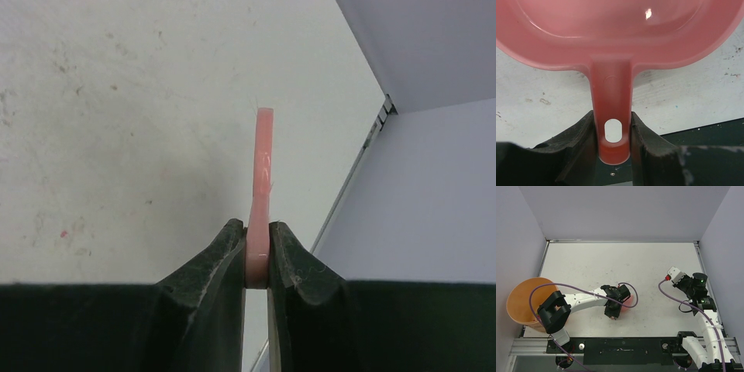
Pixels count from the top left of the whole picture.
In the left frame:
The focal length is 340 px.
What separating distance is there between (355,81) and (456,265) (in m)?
0.314

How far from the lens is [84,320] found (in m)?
0.031

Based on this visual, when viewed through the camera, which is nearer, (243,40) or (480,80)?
(243,40)

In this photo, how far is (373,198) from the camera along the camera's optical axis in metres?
0.523

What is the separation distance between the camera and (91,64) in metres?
0.289

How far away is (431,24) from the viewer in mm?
482

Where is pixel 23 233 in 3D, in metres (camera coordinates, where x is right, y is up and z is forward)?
(-0.167, -0.036, 0.257)

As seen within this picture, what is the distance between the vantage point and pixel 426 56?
0.523 meters

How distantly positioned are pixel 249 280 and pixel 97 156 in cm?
22.1

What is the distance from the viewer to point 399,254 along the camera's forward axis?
428 mm

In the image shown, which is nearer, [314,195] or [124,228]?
[124,228]

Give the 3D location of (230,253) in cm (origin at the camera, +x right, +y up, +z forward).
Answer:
(-0.5, -2.0, 10.0)

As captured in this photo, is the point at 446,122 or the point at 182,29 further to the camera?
the point at 446,122

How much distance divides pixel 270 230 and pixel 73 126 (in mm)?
226

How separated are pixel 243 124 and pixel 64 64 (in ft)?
0.612

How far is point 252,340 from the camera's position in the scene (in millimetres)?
394

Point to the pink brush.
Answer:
[261,178]

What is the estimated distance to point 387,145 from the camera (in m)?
0.585
